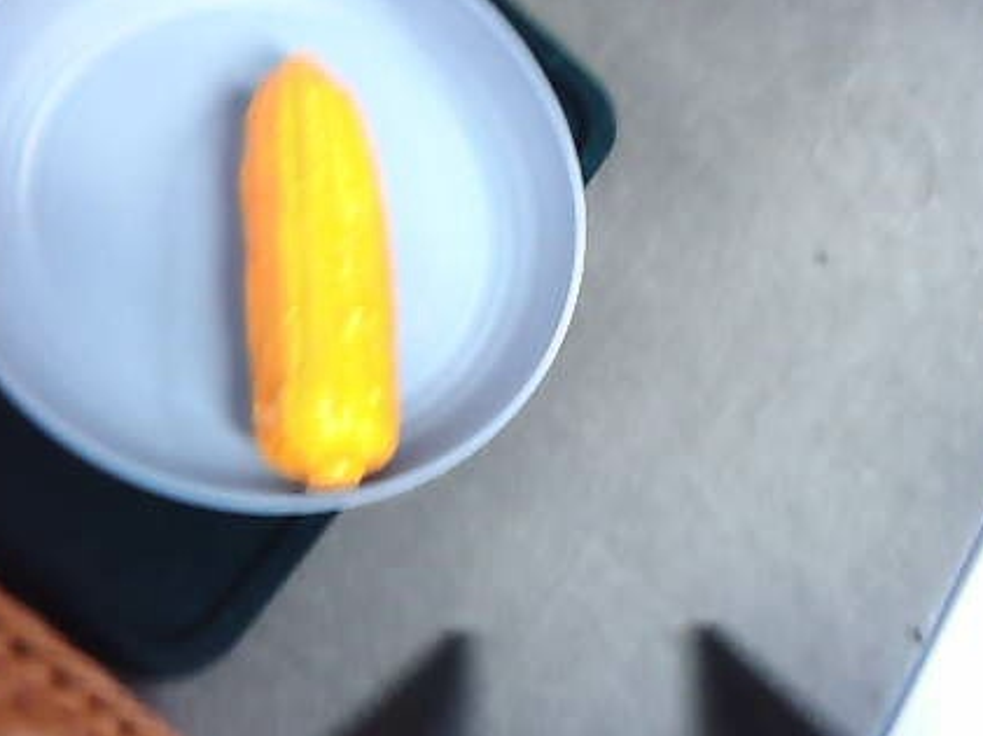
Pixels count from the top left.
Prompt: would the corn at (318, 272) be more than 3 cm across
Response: yes

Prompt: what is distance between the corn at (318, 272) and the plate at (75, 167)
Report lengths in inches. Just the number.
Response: 3.5

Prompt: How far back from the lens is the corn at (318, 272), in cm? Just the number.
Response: 32.6

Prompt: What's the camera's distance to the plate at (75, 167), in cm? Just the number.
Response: 34.1

